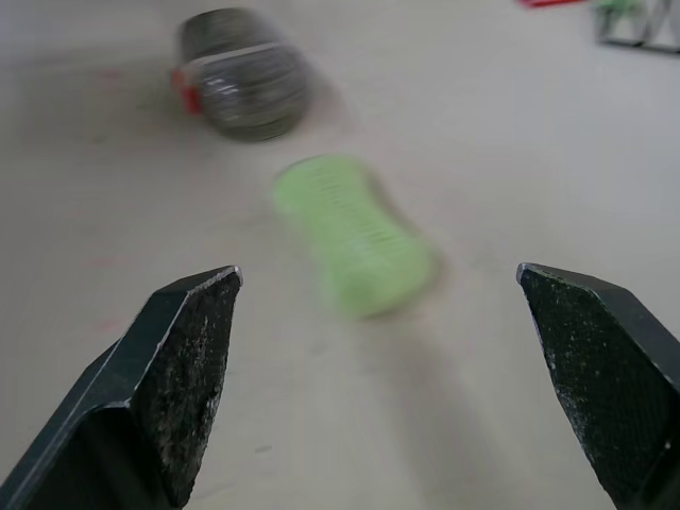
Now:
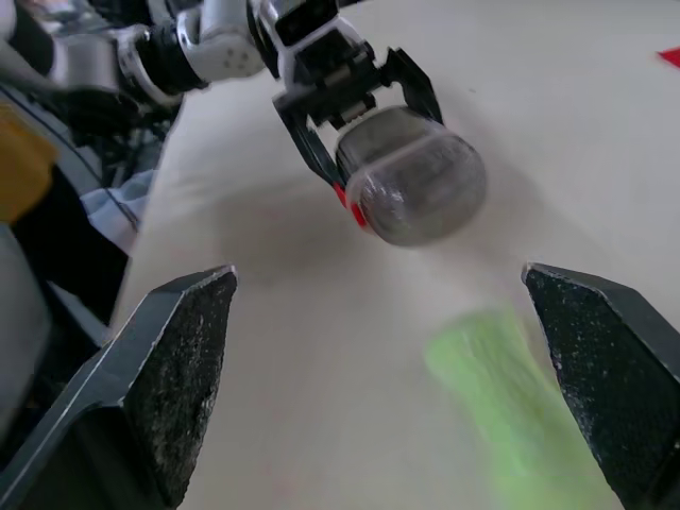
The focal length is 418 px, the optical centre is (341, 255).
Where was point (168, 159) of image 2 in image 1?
out of view
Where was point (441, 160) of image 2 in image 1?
moved
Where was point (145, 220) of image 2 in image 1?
out of view
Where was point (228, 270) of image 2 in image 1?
on the gripper
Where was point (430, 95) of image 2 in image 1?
out of view
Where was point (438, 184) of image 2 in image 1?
moved
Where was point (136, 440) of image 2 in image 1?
on the gripper
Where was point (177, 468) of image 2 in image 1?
on the gripper
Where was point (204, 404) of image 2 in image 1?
on the gripper
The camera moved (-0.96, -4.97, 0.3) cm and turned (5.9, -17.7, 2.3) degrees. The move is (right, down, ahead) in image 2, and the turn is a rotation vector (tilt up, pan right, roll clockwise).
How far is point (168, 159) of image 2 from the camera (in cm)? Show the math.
Same point in image 1: out of view, so can't triangulate
Estimated depth ≈ 48.1 cm
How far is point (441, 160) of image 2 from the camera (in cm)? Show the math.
Same point in image 1: it moved, so can't triangulate
Estimated depth ≈ 21.4 cm
